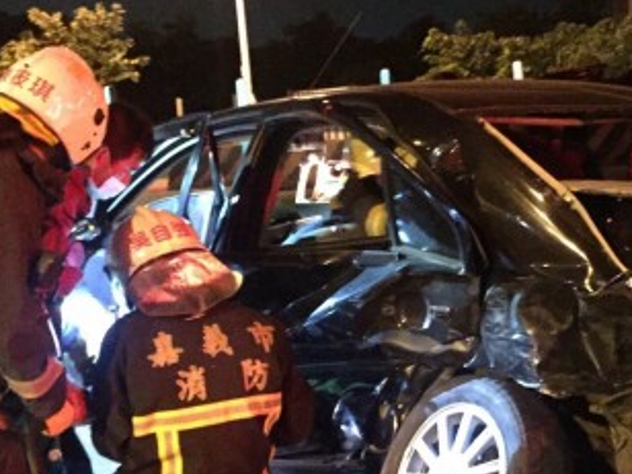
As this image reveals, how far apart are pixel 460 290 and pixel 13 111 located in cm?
136

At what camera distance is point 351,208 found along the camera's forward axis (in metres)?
4.12

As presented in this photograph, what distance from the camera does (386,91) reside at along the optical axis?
3.91 meters

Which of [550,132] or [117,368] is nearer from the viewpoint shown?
[117,368]

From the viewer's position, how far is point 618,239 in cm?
315

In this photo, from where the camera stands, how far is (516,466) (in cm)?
308

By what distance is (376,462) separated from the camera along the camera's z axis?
3.71 m

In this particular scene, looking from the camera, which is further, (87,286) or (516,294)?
(87,286)

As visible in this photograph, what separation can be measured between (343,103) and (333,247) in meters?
0.51

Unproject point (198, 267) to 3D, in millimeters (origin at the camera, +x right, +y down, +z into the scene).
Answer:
(-343, 91, 3282)

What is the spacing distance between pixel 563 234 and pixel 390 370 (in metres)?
0.80

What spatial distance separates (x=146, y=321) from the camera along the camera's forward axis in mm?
3289

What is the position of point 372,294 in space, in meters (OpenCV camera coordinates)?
(0.18, 0.19, 3.62)

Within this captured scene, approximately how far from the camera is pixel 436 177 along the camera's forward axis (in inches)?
138

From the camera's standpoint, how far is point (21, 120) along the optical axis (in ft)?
9.68

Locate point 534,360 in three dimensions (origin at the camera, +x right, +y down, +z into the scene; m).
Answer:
(0.60, 0.34, 3.04)

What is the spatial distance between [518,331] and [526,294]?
11 cm

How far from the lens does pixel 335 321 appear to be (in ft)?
12.2

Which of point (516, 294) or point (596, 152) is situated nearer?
point (516, 294)

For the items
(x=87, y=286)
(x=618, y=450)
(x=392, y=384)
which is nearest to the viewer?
(x=618, y=450)

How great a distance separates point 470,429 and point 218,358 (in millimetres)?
776

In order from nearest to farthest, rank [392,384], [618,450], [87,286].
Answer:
[618,450] < [392,384] < [87,286]

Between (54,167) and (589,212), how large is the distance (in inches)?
58.9
